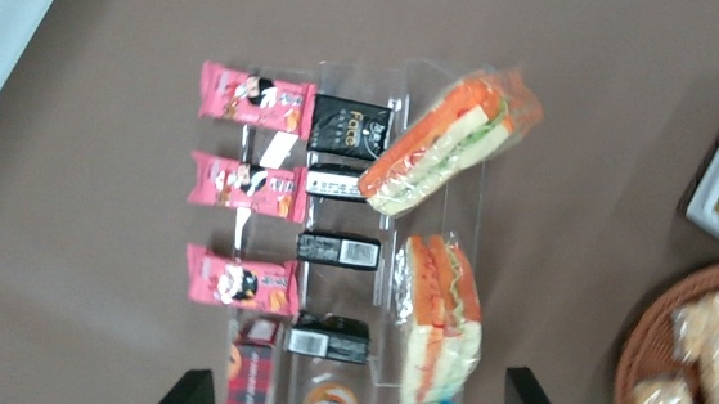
<question>Would the gripper have to move left or right to meet the larger pale sandwich near x=441, y=318?</question>
<answer>right</answer>
<question>Estimate how much forward motion is left before the fingertips come level with the larger pale sandwich near x=441, y=318. In meters, please.</question>
<answer>approx. 0.181 metres</answer>
